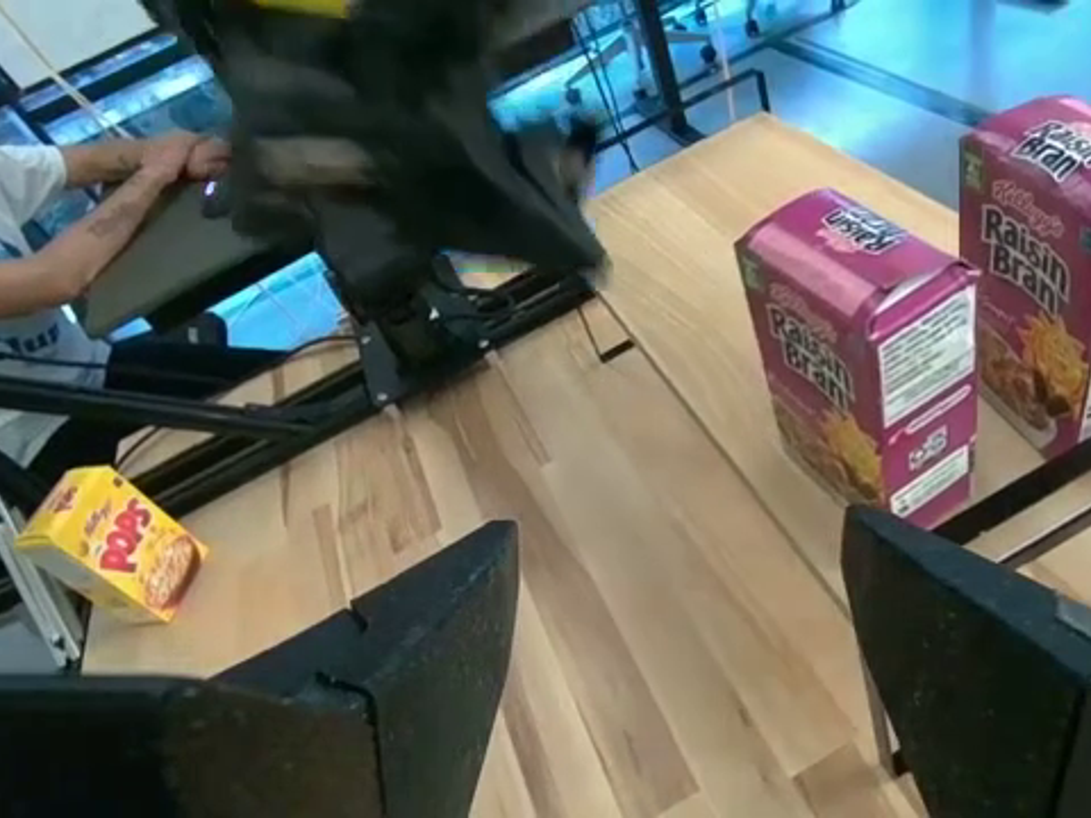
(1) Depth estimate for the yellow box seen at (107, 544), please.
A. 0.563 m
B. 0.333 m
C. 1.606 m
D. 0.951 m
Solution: A
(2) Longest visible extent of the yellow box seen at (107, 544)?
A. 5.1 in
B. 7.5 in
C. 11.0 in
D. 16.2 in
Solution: A
